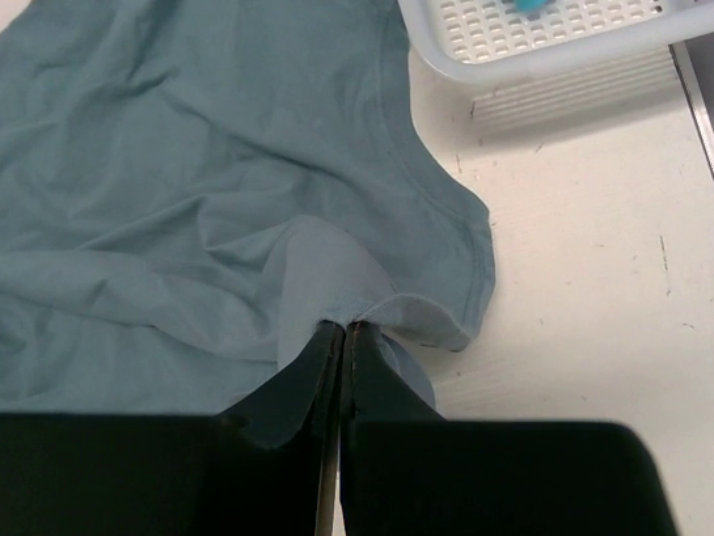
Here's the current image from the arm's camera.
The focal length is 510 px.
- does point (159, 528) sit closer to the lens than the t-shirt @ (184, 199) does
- Yes
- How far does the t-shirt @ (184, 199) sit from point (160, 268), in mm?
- 58 millimetres or so.
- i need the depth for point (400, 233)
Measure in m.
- Estimated at 0.40 metres.
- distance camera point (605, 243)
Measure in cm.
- 39 centimetres, roughly.
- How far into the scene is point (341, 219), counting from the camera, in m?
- Estimated at 0.40 metres.
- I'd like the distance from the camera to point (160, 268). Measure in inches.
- Roughly 16 inches.
